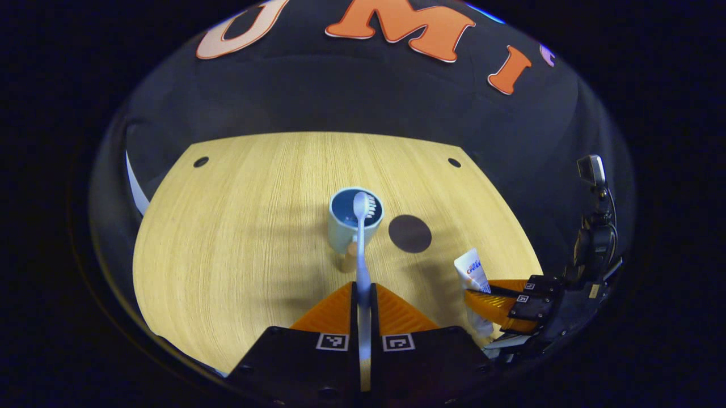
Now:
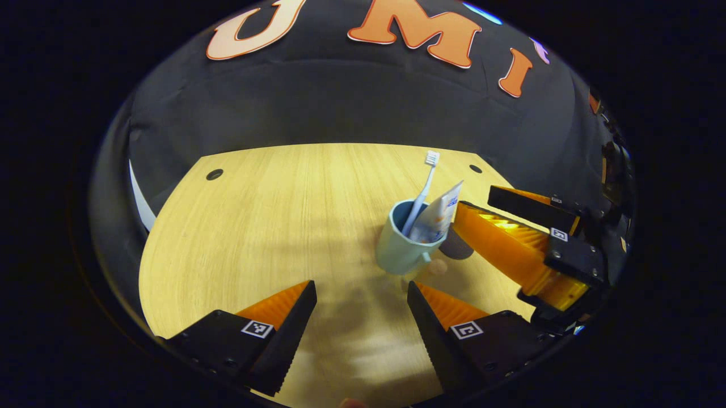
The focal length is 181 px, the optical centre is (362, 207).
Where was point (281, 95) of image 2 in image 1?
[263, 88]
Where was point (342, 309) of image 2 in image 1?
[294, 286]
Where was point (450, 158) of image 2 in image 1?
[428, 151]
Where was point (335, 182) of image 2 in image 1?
[305, 171]
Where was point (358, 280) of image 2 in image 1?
[310, 261]
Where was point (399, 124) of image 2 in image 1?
[376, 116]
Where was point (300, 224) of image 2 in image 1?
[267, 209]
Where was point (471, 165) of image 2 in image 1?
[449, 159]
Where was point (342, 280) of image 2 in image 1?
[296, 261]
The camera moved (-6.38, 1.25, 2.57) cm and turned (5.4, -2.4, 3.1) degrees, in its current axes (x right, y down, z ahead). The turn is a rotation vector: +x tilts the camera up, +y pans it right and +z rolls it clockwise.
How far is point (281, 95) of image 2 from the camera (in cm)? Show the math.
Match in image 1: (263, 88)
Lens distortion: too large to triangulate
Depth ≈ 35.2 cm
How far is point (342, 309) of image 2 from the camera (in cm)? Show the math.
Match in image 1: (294, 286)
Lens distortion: too large to triangulate
Depth ≈ 21.3 cm
